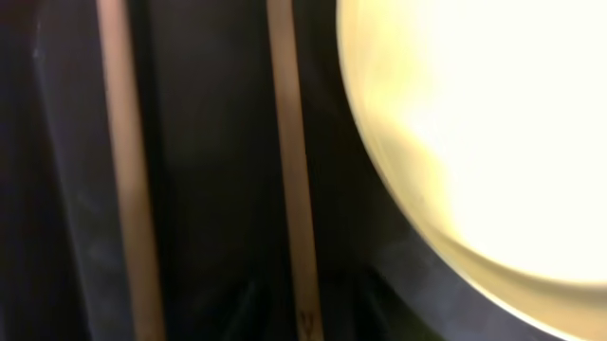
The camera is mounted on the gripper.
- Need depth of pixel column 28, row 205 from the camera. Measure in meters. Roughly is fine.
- Maybe 0.09 meters.
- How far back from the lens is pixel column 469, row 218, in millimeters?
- Somewhere near 98 millimeters.
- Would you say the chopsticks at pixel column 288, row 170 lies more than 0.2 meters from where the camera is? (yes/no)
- No
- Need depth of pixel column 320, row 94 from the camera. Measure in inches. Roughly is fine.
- About 4 inches from the camera.
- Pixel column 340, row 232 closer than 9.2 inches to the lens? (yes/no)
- Yes
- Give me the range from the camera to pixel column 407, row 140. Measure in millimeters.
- Roughly 97 millimeters from the viewpoint.
